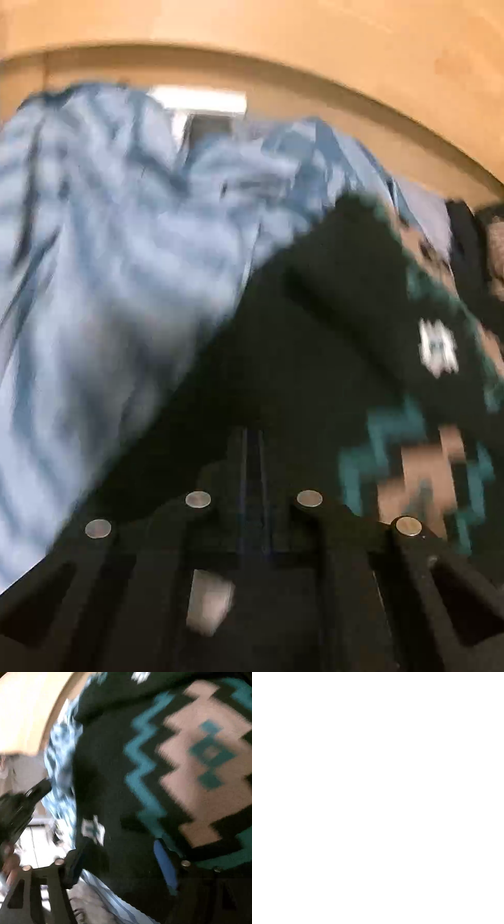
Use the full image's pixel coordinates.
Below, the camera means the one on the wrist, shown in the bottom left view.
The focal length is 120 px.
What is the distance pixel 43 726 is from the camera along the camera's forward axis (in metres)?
0.370

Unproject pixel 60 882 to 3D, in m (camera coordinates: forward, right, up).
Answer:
(0.051, -0.038, -0.050)

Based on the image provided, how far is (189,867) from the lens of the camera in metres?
0.064

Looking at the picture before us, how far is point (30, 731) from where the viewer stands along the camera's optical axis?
349 millimetres

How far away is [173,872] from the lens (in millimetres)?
64

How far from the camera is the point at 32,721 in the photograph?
315mm

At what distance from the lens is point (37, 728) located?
1.184 ft

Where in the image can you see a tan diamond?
(213,765)

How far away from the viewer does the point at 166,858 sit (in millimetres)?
80

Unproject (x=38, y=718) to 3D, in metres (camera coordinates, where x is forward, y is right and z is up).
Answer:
(0.327, -0.362, 0.351)

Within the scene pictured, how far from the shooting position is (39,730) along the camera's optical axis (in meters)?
0.374
